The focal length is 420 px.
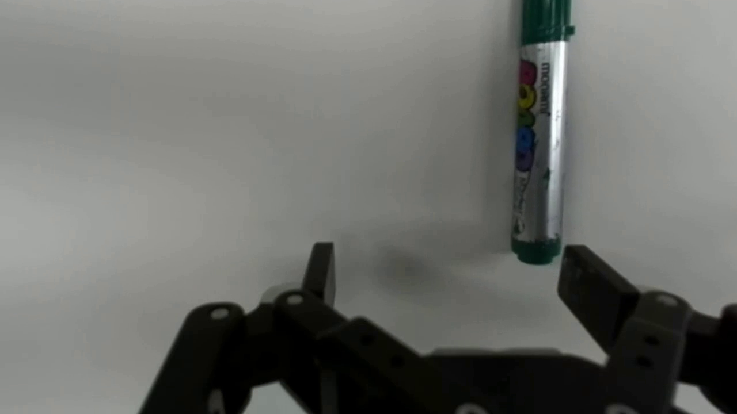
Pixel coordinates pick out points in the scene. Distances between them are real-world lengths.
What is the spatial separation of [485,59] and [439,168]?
47 mm

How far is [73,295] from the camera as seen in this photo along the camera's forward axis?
211 mm

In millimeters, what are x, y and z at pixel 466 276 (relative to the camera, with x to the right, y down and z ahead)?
(44, 31, 194)

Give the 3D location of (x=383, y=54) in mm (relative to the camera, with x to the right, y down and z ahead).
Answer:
(5, -63, 171)

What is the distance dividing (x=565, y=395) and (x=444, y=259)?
0.11 meters

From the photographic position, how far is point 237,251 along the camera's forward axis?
0.20m

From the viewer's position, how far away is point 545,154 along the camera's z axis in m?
0.16

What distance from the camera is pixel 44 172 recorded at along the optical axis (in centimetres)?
19.4

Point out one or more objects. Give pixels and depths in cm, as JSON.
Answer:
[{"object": "marker", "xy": [541, 144], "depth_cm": 16.0}]

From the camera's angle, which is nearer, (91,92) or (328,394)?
(328,394)

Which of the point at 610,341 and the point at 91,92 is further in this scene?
the point at 91,92

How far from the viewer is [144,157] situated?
189 millimetres

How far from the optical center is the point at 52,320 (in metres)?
0.22

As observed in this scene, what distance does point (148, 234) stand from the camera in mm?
199

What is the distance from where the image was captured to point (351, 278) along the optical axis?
199mm

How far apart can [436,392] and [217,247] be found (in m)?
0.15

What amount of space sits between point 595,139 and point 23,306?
283mm

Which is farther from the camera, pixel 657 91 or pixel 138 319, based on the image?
pixel 138 319
